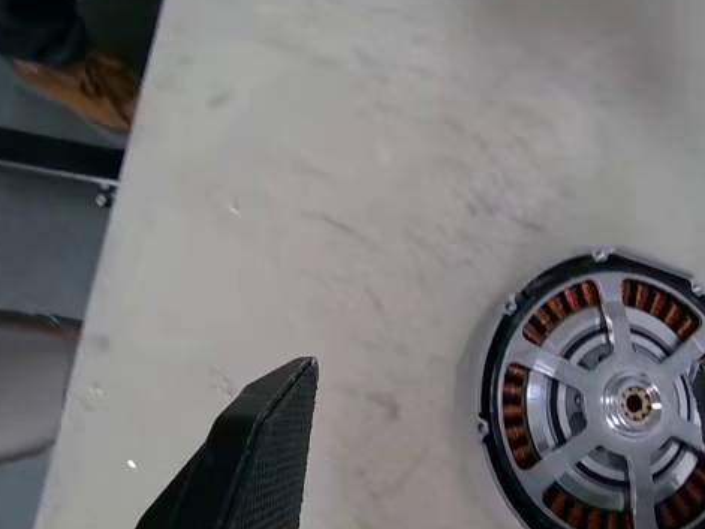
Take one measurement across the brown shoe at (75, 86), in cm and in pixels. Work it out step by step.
Actual size ≈ 8.6 cm
Edge pixels: (66, 106), (93, 51)
Apparent size = √((93 - 66)² + (106 - 51)²) = 61 px
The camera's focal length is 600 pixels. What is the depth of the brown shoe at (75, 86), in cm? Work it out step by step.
Depth = focal length · actual size / apparent size = 600 · 8.6 / 61 = 84.6 cm
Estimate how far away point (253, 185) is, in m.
0.19
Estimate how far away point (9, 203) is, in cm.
78.6
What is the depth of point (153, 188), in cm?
18.2
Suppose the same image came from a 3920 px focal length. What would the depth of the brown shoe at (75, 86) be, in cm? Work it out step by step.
Depth = focal length · actual size / apparent size = 3920 · 8.6 / 61 = 552.7 cm
